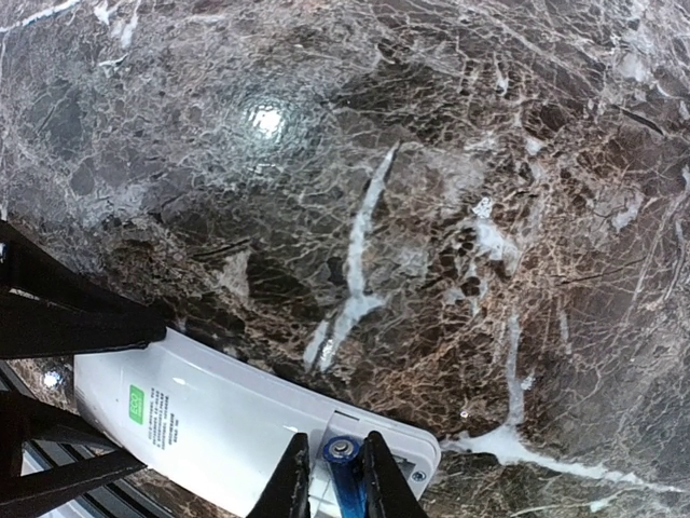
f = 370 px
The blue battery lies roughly 0.006 meters from the fingertips.
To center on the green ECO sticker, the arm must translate left.
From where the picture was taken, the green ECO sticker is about 0.109 meters away.
